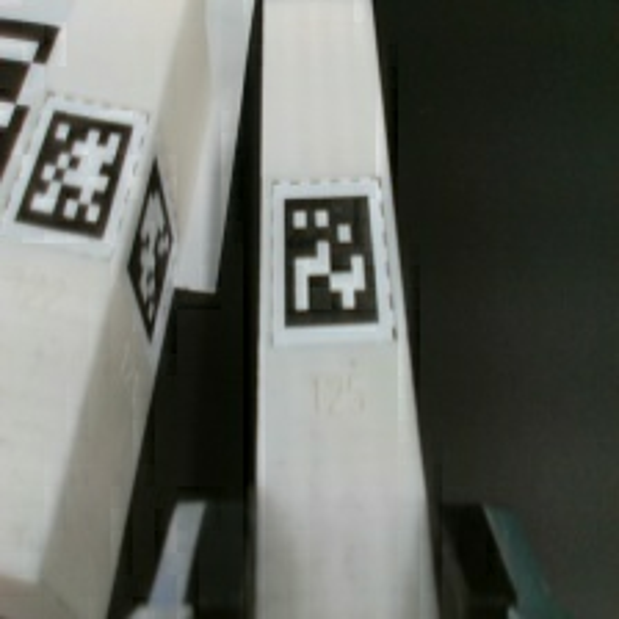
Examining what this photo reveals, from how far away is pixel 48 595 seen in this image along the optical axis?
0.253 feet

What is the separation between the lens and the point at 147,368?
4.39 inches

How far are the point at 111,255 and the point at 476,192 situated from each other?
112 millimetres

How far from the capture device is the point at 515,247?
14.0 centimetres

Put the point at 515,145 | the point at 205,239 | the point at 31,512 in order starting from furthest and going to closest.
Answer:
the point at 515,145 → the point at 205,239 → the point at 31,512

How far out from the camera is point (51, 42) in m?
0.159

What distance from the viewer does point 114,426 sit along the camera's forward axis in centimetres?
9.7

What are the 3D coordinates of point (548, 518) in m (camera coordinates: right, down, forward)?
(0.060, 0.031, 0.111)

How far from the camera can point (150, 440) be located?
0.113 m

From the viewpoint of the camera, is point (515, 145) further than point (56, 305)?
Yes

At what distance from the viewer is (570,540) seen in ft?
0.360

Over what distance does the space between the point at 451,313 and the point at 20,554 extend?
10.9 cm

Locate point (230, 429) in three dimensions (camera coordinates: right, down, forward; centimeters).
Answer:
(-2.2, 1.9, 11.5)

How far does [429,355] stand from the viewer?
0.125 metres

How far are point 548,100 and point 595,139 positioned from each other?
0.018 metres

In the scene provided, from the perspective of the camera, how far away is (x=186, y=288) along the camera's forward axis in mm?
128

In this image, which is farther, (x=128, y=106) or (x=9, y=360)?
(x=128, y=106)

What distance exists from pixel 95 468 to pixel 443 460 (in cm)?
8.3

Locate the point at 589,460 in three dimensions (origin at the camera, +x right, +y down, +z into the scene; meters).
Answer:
(0.074, 0.023, 0.117)

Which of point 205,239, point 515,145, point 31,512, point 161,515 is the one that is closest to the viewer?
point 31,512

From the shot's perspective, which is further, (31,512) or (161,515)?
(161,515)

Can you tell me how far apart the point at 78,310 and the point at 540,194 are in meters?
0.139
